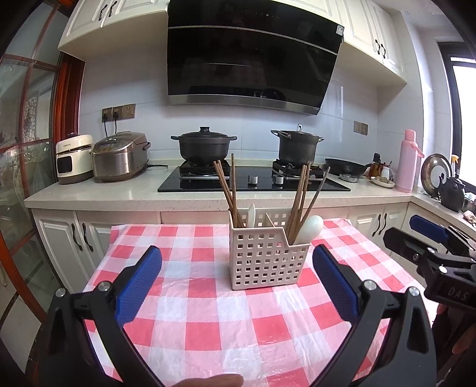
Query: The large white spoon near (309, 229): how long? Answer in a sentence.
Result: Based on the photo, the length of the large white spoon near (309, 229) is estimated at 5.9 cm.
